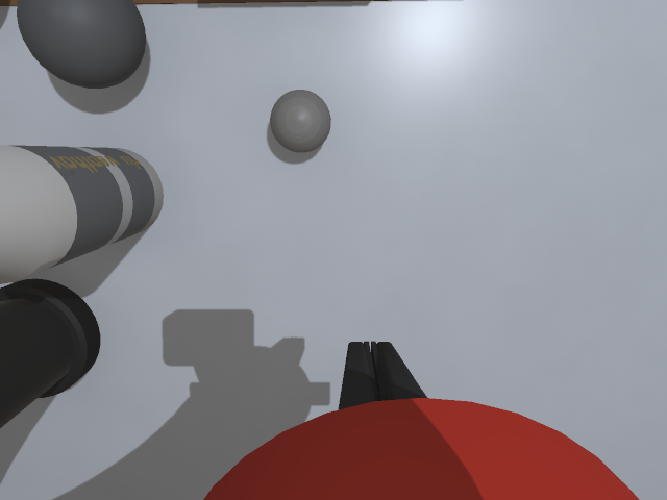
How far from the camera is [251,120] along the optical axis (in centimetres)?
30.5

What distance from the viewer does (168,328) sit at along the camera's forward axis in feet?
1.115

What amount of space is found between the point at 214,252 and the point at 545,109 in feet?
0.840

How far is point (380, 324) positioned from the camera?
1.101 feet

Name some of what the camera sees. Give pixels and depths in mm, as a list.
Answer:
- bottle (70,203): 209 mm
- ball (300,121): 266 mm

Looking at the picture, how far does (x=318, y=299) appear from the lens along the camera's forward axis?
0.332 m

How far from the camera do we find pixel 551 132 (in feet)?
0.993

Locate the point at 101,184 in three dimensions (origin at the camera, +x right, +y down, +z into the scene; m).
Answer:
(-0.127, -0.036, 0.239)

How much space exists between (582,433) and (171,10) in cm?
44.1

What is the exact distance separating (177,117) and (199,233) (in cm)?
8.4

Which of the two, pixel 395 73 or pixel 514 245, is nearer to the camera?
pixel 395 73

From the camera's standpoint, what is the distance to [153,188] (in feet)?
0.989

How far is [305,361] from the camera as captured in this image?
0.344 meters

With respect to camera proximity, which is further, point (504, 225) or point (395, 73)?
point (504, 225)

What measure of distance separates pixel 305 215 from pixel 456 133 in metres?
0.121

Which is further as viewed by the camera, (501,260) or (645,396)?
(645,396)

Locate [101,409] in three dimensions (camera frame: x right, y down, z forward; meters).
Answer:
(-0.190, 0.131, 0.356)

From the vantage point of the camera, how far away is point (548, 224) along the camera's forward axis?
0.316 meters
